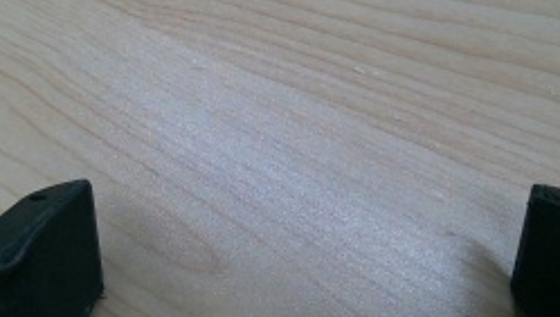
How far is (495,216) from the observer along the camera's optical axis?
4.26 inches

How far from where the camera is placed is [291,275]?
0.329 ft

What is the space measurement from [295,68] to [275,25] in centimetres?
1.5

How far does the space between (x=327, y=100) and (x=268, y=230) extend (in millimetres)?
37

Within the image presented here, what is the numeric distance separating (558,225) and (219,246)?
6.3 centimetres

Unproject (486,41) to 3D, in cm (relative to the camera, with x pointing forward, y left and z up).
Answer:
(13.3, -5.5, 3.1)

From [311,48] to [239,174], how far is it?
0.136 ft

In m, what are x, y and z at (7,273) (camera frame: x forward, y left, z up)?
(0.060, 0.035, -0.015)

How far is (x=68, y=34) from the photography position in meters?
0.131

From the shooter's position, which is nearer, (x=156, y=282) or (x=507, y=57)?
(x=156, y=282)

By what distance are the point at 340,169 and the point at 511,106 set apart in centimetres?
4.7

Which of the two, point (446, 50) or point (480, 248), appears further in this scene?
point (446, 50)

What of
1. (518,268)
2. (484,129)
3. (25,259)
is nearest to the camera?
(25,259)

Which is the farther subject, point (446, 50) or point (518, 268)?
point (446, 50)

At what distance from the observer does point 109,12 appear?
135mm

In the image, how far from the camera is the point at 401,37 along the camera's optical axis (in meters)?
0.133

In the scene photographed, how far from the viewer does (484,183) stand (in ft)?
0.369

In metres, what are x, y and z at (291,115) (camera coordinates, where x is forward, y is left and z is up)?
(0.120, -0.003, 0.010)

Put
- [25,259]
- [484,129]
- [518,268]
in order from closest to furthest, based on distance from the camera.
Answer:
[25,259] → [518,268] → [484,129]

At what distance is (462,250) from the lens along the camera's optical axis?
0.104 metres

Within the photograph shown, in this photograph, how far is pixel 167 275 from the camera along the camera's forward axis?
0.327 ft

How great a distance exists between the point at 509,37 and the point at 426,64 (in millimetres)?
26

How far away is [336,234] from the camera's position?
4.14 inches
